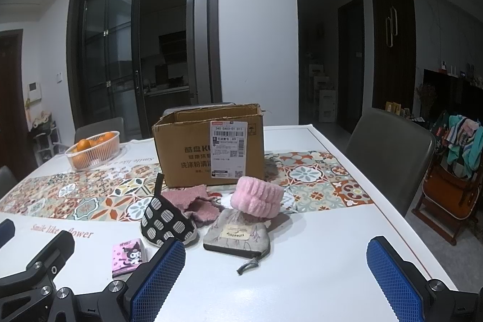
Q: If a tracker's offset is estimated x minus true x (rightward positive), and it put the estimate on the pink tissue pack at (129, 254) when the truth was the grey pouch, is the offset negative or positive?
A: Negative
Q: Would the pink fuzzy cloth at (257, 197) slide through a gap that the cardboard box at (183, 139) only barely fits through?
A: Yes
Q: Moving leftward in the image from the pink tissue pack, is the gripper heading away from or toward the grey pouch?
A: Away from
